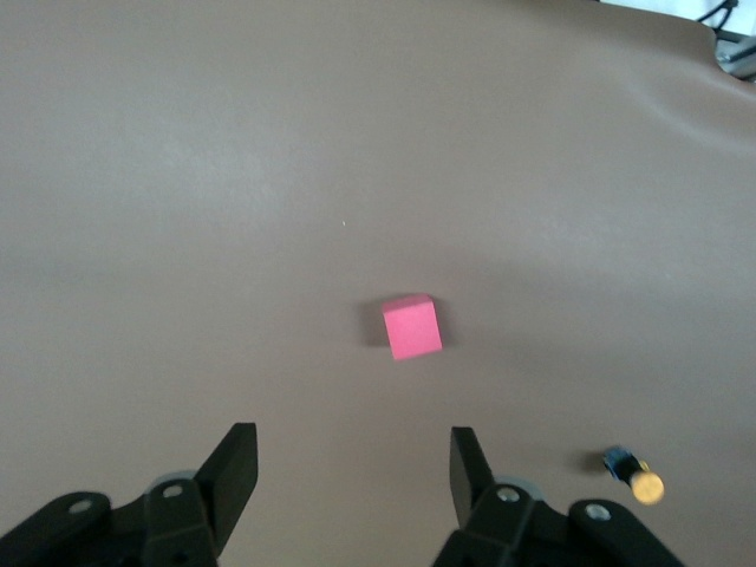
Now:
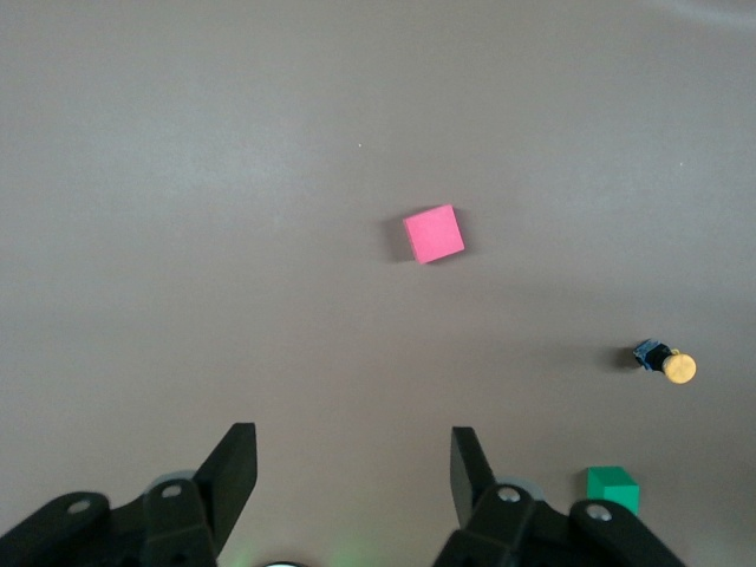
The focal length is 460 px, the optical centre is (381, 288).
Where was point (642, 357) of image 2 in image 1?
[610, 465]
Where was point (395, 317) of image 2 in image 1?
[363, 402]
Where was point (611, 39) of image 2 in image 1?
[610, 145]
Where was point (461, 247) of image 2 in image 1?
[438, 347]
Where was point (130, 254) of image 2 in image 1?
[86, 312]
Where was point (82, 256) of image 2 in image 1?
[31, 309]
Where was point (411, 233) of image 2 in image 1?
[388, 327]
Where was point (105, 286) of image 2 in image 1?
[55, 343]
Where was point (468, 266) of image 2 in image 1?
[444, 357]
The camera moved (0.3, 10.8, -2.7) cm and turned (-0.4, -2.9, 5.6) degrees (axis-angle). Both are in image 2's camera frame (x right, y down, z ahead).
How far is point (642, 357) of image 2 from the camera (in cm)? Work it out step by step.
In image 1: (610, 465)
Lens distortion: small
Corrected for the turn = (610, 465) rotated by (0.4, 2.9, -5.6) degrees = (656, 441)
Disparity in y = 441 − 357 = 84 px
Pixels from centre = 441 − 288 = 153 px
Depth = (focal length × move down − pixels from centre × move ahead) ÷ disparity = (460 × 10.8 − 153 × (-2.7)) ÷ 84 = (4968 − (-413.1)) ÷ 84 = 5381.1 ÷ 84 = 64.1 cm
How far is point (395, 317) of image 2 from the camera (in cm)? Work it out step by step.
In image 1: (363, 402)
Lens distortion: small
Corrected for the turn = (363, 402) rotated by (0.4, 2.9, -5.6) degrees = (397, 399)
Disparity in y = 399 − 317 = 82 px
Pixels from centre = 399 − 288 = 111 px
Depth = (focal length × move down − pixels from centre × move ahead) ÷ disparity = (460 × 10.8 − 111 × (-2.7)) ÷ 82 = (4968 − (-299.7)) ÷ 82 = 5267.7 ÷ 82 = 64.2 cm
